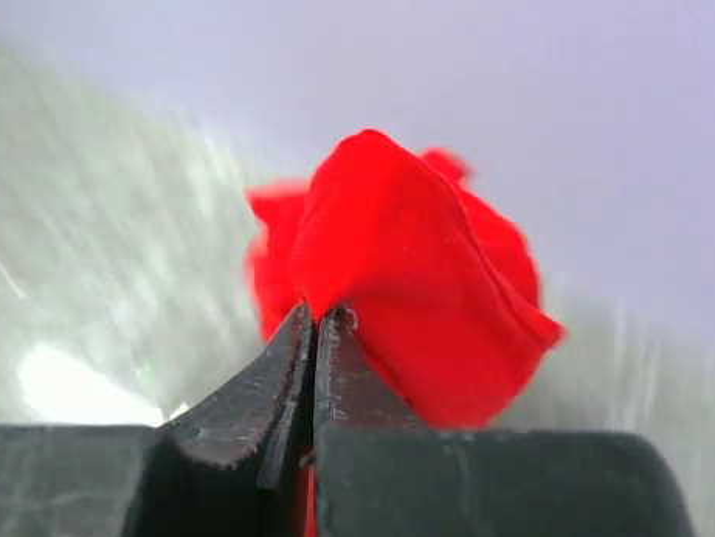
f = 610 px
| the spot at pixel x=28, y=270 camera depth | 68.9 cm |
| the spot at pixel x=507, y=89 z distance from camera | 49.9 cm |
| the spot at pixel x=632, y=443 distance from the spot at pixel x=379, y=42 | 53.1 cm |
